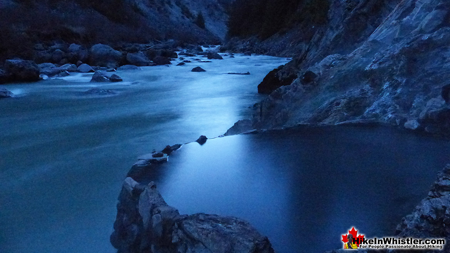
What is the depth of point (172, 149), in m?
4.50
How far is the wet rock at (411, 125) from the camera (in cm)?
391.6
